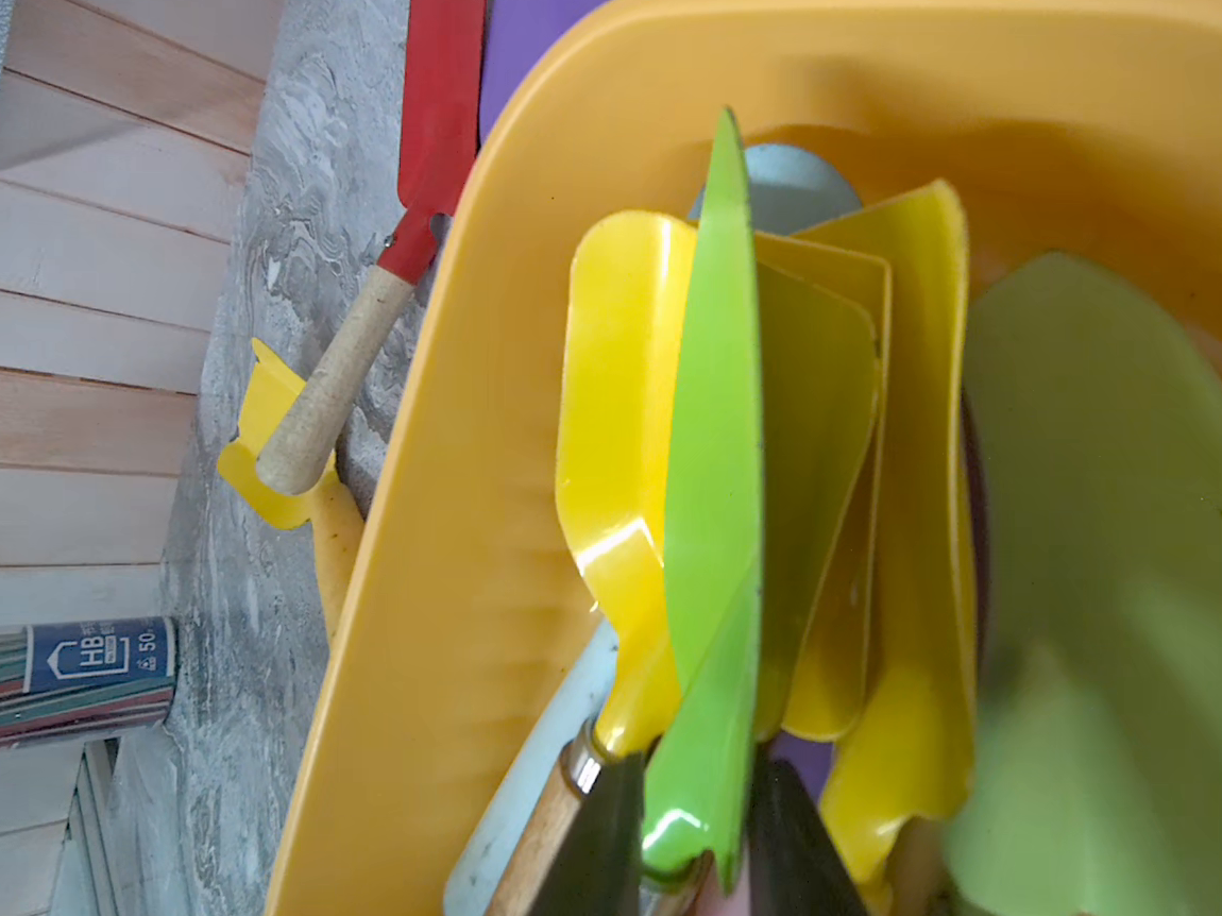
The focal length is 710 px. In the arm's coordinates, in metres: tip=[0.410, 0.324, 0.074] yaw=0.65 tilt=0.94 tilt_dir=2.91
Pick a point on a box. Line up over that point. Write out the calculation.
Box: pixel (1159, 15)
Where the gripper would land: (912, 722)
Offset right in the image ~ 0.062 m
Offset up in the image ~ 0.076 m
Image right, in the arm's axes = (cos(yaw), sin(yaw)) = (cos(0.65), sin(0.65)) = (0.796, 0.605)
Image up, in the arm's axes = (-sin(yaw), cos(yaw)) = (-0.605, 0.796)
Move = offset right * image right + offset up * image up = 0.062 * (0.796, 0.605) + 0.076 * (-0.605, 0.796) = (0.003, 0.098) m
Target = tip + move = (0.410, 0.324) + (0.003, 0.098) = (0.413, 0.422) m
Length of the move = sqrt(0.003**2 + 0.098**2) = 0.098 m
Lined up before moving (within 0.02 m)? 0.098 >= 0.02, so no
